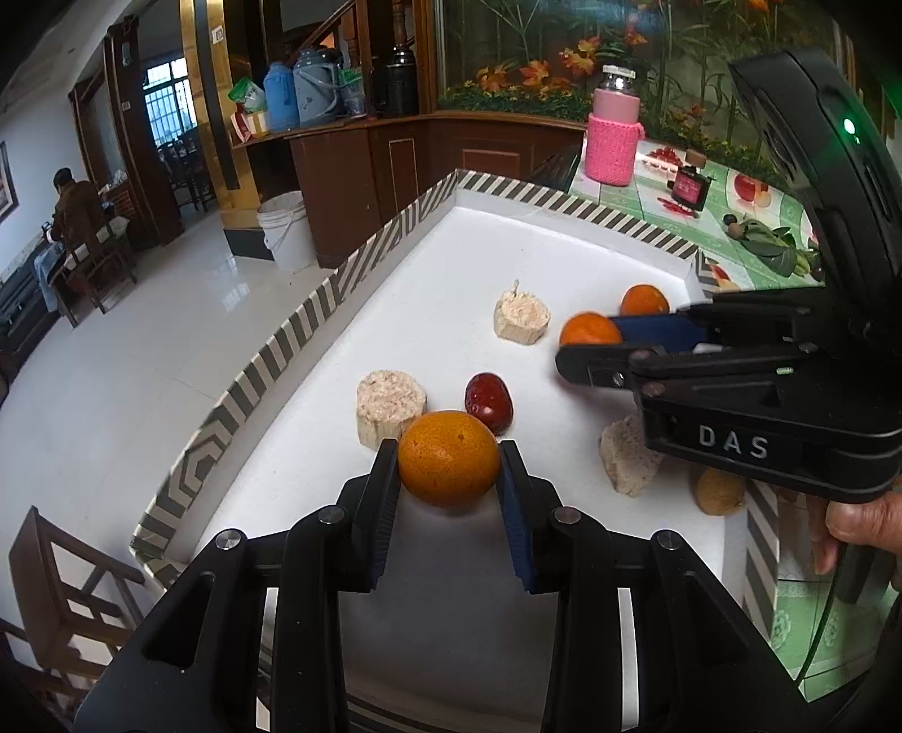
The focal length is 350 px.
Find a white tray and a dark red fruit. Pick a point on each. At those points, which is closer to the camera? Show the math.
White tray: pixel (449, 645), depth ~ 9.2 cm
Dark red fruit: pixel (486, 398), depth ~ 14.0 cm
Compare the depths: 9.2 < 14.0
Closer: white tray
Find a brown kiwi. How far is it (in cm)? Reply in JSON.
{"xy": [719, 492], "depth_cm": 11.1}
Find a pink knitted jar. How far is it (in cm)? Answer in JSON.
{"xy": [612, 144], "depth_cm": 37.2}
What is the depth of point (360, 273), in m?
0.176
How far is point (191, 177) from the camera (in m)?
2.576
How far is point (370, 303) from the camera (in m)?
0.197
